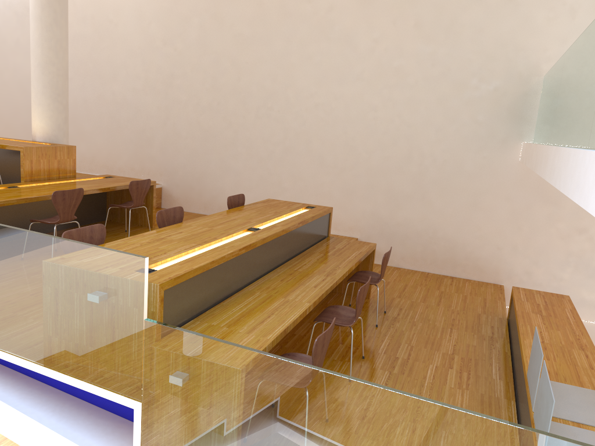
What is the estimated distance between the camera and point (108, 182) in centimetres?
609

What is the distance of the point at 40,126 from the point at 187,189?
220 centimetres

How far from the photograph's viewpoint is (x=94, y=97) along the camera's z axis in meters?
8.16

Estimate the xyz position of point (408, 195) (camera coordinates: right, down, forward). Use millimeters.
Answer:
(1438, -351, 6693)

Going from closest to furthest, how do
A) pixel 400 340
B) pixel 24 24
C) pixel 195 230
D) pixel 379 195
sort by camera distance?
pixel 195 230, pixel 400 340, pixel 379 195, pixel 24 24

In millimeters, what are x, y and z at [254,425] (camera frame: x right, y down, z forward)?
(-199, 932, 2373)

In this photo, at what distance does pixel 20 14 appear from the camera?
841 centimetres

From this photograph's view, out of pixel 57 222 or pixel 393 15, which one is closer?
pixel 57 222

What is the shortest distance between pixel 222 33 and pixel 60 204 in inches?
146

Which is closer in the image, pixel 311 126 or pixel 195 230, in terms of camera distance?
pixel 195 230

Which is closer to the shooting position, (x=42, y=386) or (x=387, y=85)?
(x=42, y=386)

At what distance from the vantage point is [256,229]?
4175 millimetres

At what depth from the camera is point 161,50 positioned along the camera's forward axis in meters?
7.61

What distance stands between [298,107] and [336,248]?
2687 millimetres

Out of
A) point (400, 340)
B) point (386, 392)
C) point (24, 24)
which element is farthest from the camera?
point (24, 24)

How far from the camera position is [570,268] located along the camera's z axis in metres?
6.16

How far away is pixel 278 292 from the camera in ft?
11.9

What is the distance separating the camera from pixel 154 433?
8.67 feet

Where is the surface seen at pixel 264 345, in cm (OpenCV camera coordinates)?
(-18, 66, 276)

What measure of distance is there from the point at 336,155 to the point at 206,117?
2.04 meters

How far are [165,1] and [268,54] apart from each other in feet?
5.95

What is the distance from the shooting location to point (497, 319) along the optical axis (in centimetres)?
522

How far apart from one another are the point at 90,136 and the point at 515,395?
23.6 feet
